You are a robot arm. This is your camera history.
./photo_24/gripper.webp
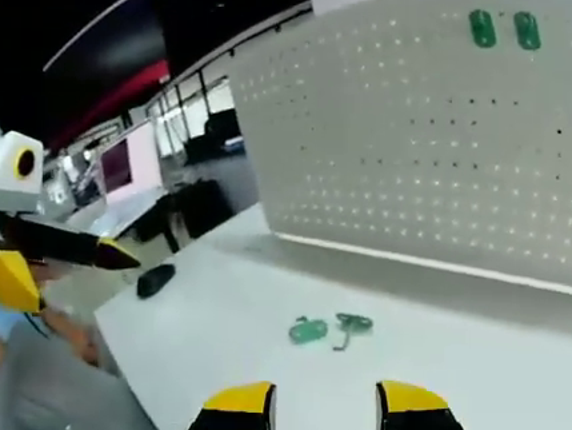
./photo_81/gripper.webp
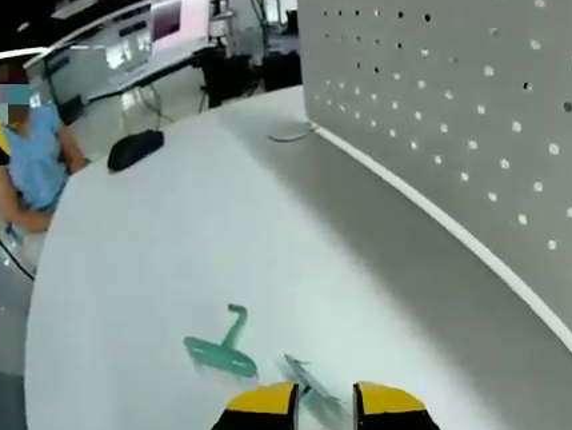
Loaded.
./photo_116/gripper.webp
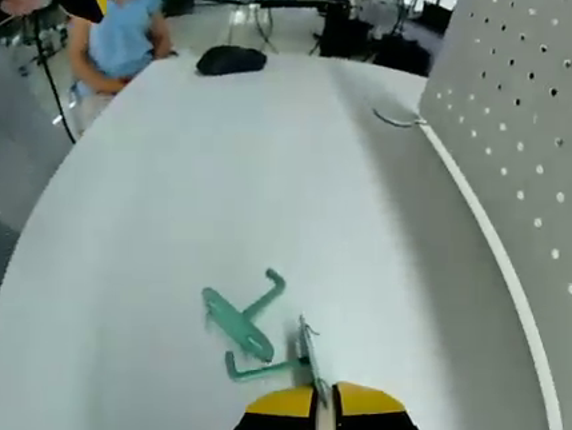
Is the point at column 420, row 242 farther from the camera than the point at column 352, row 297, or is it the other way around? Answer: the point at column 420, row 242
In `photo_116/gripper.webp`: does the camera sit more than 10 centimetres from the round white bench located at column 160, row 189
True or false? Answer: true
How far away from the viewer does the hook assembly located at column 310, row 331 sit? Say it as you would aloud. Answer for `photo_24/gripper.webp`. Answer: thirty centimetres
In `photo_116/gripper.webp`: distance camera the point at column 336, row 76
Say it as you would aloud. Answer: thirty-eight centimetres
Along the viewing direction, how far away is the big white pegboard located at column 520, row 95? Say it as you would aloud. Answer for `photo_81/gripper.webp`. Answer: ten centimetres
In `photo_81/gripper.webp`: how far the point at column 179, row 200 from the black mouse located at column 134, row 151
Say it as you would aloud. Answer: eighteen centimetres
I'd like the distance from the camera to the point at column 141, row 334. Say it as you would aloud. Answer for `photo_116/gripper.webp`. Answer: twelve centimetres
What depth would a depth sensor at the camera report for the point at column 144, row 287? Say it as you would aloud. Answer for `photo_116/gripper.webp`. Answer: fourteen centimetres
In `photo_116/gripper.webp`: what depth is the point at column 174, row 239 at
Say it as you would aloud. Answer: seventeen centimetres
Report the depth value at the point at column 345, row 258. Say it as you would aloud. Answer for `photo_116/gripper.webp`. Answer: sixteen centimetres
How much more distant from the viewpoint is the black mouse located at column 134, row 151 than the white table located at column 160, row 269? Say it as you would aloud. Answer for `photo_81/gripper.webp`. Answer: seventeen centimetres
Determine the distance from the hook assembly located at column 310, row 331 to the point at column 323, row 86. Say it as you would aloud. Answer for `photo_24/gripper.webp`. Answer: thirty-two centimetres
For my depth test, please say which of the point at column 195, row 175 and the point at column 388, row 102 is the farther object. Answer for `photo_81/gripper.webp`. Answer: the point at column 195, row 175
